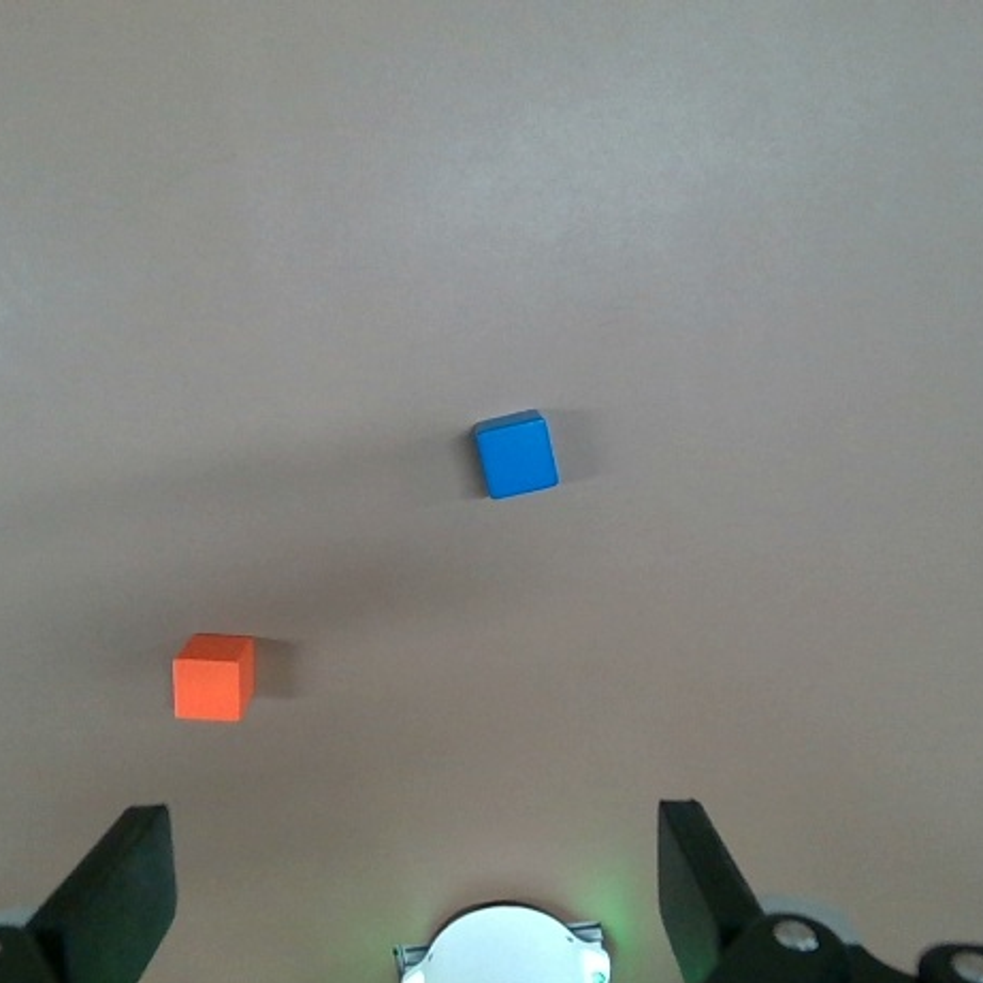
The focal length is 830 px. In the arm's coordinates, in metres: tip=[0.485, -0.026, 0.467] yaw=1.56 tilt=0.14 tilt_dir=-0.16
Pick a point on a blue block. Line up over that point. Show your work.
Blue block: pixel (514, 442)
Going straight down, the gripper lands at: (462, 437)
Error right in the image ≈ 0.038 m
Error up in the image ≈ 0.004 m
Image right, in the arm's axes = (cos(yaw), sin(yaw)) = (cos(1.56), sin(1.56)) = (0.011, 1.000)
Image up, in the arm's axes = (-sin(yaw), cos(yaw)) = (-1.000, 0.011)
Move = error right × image right + error up × image up = 0.038 × (0.011, 1.000) + 0.004 × (-1.000, 0.011) = (-0.004, 0.038) m
New position = tip + move = (0.485, -0.026) + (-0.004, 0.038) = (0.481, 0.012) m
Length of the move = √((-0.004)² + 0.038²) = 0.038 m
Lined up before the move (within 0.02 m)? 0.038 ≥ 0.02, so no
